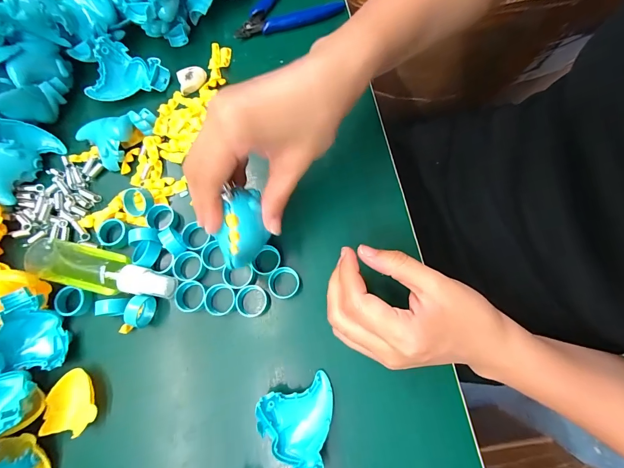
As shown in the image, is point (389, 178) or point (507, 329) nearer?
point (507, 329)

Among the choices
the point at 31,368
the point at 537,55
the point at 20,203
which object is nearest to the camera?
the point at 31,368

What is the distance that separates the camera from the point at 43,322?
0.267 m

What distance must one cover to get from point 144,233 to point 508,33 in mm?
561

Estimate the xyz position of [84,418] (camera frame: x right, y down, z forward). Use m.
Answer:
(-0.172, 0.140, 0.240)

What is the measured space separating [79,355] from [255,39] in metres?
0.349

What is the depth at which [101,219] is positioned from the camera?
287mm

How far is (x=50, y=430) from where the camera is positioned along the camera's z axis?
0.240 m

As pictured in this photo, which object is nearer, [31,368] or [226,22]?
[31,368]

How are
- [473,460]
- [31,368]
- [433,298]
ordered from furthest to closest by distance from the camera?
[31,368] > [473,460] > [433,298]

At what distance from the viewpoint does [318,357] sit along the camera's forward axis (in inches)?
10.55

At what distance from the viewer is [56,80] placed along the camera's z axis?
1.027ft

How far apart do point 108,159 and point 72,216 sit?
62 millimetres

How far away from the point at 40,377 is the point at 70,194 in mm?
160

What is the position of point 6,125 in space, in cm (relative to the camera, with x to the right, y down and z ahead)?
(-29.1, -10.3, 30.1)

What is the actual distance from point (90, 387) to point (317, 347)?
0.595 ft

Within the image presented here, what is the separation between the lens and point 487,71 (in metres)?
0.516

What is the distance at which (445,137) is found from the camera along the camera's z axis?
420mm

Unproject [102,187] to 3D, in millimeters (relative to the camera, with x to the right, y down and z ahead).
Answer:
(-201, -45, 303)

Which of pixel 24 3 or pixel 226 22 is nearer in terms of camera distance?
pixel 24 3

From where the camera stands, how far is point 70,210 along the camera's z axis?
0.294m

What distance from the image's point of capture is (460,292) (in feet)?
0.689

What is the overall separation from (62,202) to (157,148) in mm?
101
